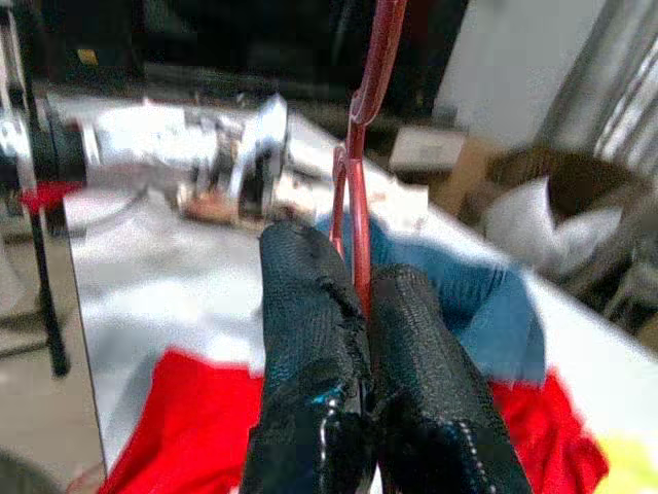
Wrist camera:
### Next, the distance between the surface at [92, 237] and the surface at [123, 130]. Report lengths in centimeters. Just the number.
22.8

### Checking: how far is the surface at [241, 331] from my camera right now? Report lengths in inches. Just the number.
17.7

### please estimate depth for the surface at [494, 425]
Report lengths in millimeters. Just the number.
58

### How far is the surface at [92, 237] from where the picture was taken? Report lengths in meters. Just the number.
0.537

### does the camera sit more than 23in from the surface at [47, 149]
Nope

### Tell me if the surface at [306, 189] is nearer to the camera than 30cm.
Nope

